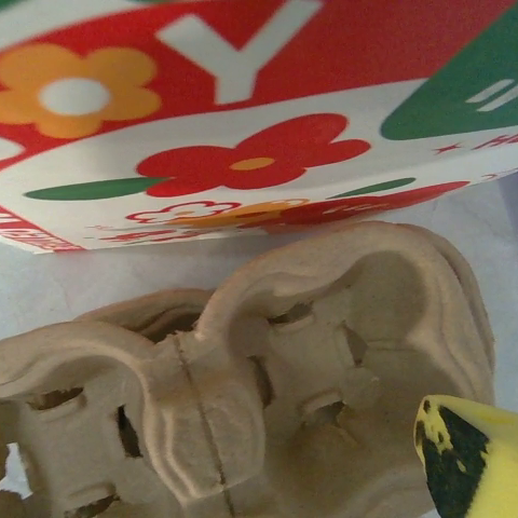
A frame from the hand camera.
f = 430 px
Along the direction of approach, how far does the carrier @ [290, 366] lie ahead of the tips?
0.078 meters forward.
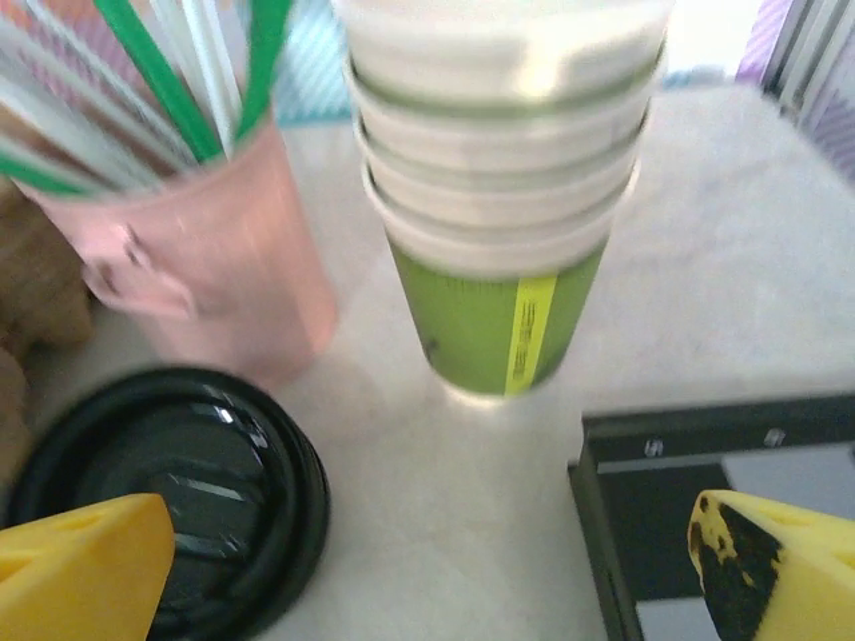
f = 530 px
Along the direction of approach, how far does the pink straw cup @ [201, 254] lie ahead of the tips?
0.108 meters forward.
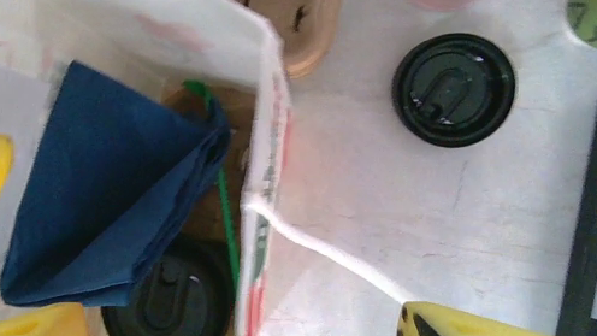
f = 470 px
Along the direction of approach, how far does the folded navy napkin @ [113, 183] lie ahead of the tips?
0.173 meters forward.
